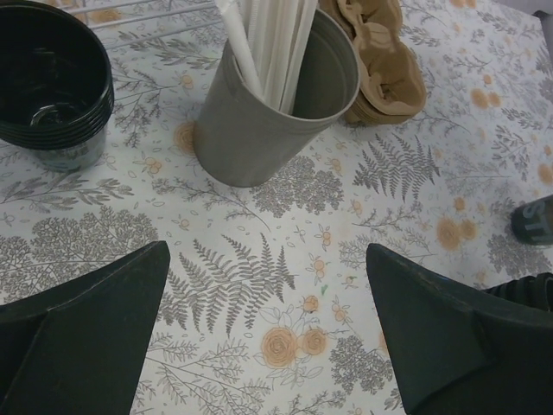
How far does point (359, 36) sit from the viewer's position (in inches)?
15.63

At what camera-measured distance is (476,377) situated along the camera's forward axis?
7.1cm

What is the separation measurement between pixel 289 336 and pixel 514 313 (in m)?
0.305

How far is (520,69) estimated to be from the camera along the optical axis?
0.641 m

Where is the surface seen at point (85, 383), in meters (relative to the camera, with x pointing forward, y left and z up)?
(0.084, 0.046, -0.044)

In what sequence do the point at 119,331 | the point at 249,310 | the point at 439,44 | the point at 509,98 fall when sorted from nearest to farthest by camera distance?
1. the point at 119,331
2. the point at 249,310
3. the point at 439,44
4. the point at 509,98

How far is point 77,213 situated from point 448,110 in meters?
0.539

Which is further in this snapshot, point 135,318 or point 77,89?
point 77,89

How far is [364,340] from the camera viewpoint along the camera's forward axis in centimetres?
38.7

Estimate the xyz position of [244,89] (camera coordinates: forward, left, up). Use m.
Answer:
(0.226, 0.017, 0.081)

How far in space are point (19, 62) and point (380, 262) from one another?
11.15 inches

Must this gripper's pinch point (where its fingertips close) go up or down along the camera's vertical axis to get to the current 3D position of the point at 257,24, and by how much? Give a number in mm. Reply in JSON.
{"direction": "up", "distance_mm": 148}

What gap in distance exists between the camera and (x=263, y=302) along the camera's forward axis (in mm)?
354

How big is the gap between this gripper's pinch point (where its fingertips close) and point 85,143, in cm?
17.6

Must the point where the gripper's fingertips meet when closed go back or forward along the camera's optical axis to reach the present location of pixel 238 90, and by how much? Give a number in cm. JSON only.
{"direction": "forward", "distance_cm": 8.2}

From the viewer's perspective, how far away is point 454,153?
1.696ft

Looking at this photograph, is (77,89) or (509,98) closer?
(77,89)

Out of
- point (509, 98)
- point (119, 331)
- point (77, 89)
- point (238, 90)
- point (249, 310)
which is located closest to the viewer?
point (119, 331)

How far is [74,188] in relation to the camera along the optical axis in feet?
1.029

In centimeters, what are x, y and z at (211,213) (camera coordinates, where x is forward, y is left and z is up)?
(35.6, 6.1, -0.3)

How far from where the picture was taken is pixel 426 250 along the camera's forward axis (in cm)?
45.1

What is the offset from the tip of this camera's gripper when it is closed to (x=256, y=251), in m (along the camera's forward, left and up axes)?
(0.215, 0.013, -0.025)

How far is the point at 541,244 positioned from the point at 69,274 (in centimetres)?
62.0

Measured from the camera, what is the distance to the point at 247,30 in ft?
0.780

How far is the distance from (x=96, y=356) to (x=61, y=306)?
0.067 ft

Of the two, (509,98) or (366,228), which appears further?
(509,98)

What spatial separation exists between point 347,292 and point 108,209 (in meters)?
0.272
